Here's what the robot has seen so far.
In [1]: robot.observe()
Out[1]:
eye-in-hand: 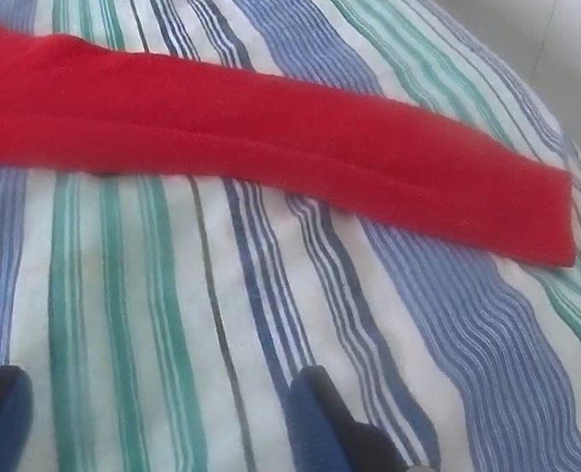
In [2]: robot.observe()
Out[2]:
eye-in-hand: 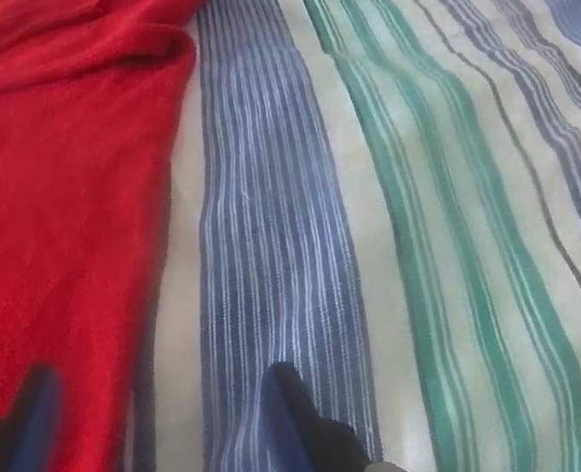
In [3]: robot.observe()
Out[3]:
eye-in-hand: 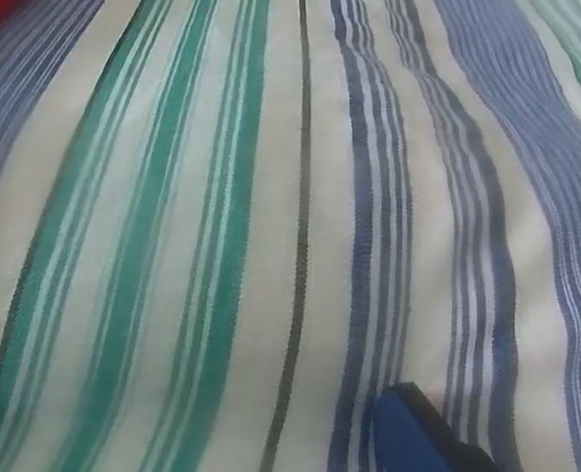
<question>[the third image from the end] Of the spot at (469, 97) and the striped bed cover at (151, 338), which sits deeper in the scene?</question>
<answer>the spot at (469, 97)</answer>
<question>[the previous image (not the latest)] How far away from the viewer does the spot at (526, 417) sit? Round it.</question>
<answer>13 cm</answer>
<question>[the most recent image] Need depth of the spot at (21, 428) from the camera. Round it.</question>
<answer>8 cm</answer>
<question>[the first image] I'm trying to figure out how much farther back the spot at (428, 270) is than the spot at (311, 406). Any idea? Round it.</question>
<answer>11 cm</answer>
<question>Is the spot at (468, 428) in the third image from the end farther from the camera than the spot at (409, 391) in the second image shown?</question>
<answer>yes</answer>
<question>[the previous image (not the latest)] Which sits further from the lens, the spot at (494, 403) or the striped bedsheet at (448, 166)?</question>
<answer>the striped bedsheet at (448, 166)</answer>
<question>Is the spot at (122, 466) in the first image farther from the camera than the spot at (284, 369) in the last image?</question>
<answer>yes</answer>
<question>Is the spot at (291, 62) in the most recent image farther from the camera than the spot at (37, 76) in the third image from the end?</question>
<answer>no</answer>
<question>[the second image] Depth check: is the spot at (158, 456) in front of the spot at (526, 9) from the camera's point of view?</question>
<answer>yes</answer>
